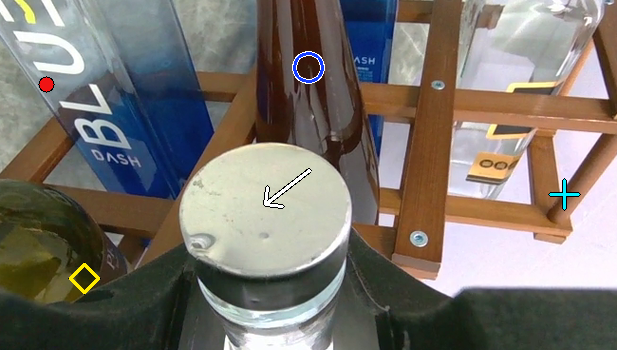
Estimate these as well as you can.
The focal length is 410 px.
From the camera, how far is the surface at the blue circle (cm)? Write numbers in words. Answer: eighteen centimetres
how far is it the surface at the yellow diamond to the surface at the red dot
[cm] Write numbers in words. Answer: ten centimetres
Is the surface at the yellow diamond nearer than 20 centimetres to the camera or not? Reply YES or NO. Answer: YES
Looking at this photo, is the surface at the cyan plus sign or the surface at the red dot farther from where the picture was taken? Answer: the surface at the cyan plus sign
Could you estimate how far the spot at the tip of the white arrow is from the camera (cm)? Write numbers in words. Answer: eight centimetres
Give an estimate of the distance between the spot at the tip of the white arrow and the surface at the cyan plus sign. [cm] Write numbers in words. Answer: twenty-eight centimetres
